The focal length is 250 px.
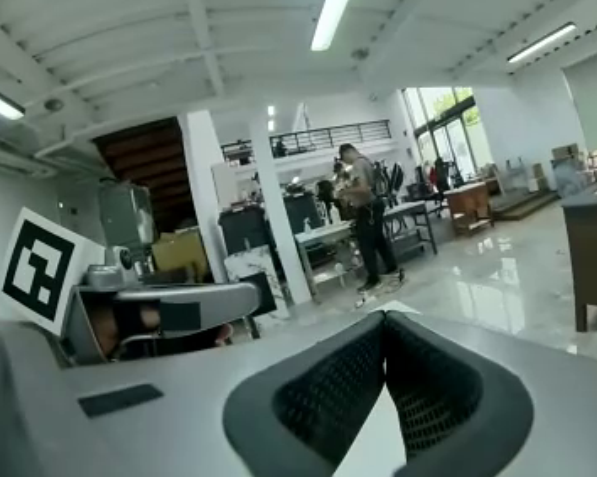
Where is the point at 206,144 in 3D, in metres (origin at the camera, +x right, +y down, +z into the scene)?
(-1.594, -1.493, 4.209)

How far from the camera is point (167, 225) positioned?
15.186 feet

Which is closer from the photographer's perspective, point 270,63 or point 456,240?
point 270,63

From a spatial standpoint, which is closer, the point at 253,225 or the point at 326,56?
the point at 326,56

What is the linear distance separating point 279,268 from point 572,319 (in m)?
3.254

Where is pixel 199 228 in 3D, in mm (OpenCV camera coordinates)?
(-1264, -104, 3401)

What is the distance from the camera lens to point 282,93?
10.120 ft

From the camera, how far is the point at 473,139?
3961 mm

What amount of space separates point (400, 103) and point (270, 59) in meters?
3.251

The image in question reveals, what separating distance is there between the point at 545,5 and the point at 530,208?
321.8 centimetres

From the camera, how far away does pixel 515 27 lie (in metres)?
1.830

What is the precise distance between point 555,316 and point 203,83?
4137 mm

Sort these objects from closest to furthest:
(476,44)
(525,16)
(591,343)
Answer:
(591,343) < (525,16) < (476,44)

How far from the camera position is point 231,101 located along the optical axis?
3062mm

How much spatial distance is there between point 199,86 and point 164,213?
2431 mm

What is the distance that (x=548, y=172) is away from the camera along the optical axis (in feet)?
9.943

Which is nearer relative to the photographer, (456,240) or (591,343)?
(591,343)

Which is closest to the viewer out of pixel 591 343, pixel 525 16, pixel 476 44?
pixel 591 343

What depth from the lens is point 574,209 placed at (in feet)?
2.360

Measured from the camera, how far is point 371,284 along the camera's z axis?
9.686ft

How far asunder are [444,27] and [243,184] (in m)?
4.719

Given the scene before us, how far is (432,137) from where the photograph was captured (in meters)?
4.455

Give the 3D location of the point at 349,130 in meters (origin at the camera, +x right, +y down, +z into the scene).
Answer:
(0.979, -2.235, 4.925)
